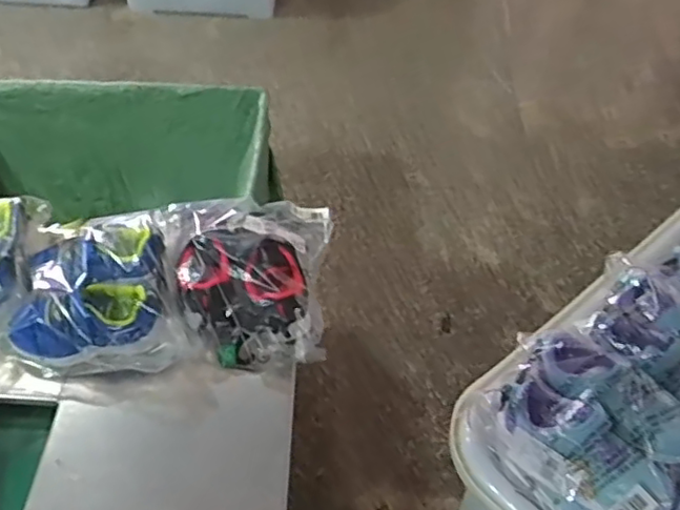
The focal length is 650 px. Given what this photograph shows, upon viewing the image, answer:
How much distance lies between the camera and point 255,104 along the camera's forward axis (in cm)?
122.1

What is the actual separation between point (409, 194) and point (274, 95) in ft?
1.968

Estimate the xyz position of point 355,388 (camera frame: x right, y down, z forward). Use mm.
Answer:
(36, 319, 1541)

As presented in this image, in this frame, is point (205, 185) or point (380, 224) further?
point (380, 224)

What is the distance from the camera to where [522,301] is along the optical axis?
183.6cm

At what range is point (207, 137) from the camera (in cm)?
125.4

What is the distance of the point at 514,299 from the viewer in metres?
1.832

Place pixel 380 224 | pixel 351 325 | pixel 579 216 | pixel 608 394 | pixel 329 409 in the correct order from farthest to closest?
pixel 579 216, pixel 380 224, pixel 351 325, pixel 329 409, pixel 608 394

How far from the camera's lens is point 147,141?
126.0cm

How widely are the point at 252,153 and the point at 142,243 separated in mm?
418

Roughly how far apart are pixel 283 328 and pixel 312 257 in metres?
0.101

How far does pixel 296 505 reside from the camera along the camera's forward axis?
1.292 metres

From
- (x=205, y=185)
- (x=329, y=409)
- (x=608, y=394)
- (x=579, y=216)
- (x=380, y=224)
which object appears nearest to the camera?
(x=608, y=394)

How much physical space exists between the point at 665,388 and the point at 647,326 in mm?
92

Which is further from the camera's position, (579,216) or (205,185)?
(579,216)

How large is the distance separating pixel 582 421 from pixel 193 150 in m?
0.877

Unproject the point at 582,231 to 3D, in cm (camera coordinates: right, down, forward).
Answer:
(76.1, -7.2, 209.2)

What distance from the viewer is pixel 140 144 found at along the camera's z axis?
1267 mm

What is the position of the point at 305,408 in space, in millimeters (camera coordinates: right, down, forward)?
(-80, 351, 1468)

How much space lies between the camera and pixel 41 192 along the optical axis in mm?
1352

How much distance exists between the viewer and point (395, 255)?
1.874 metres

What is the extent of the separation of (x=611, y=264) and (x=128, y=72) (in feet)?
6.214

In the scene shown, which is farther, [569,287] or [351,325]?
[569,287]
